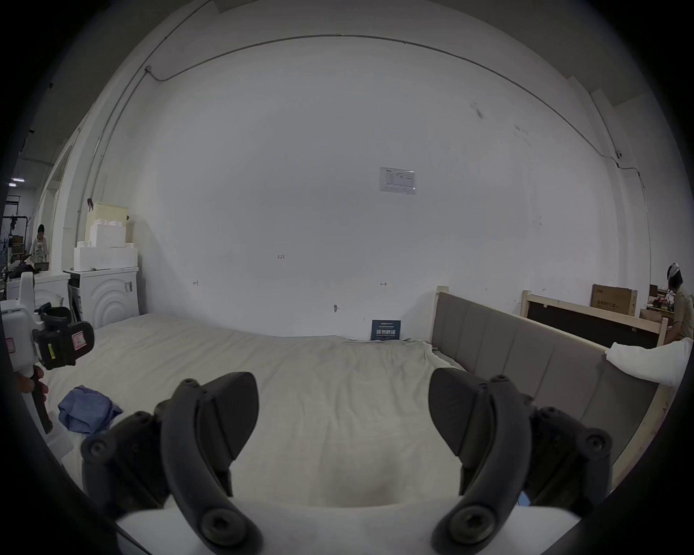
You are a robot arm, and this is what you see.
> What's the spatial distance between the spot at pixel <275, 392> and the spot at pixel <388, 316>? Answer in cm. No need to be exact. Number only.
79
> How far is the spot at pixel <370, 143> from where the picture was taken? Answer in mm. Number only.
1110
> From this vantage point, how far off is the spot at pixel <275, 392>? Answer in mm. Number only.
583
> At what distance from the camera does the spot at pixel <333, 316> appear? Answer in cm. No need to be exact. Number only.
118
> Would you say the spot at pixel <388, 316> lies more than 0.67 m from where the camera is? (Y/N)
Y
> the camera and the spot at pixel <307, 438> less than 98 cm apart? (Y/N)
Y
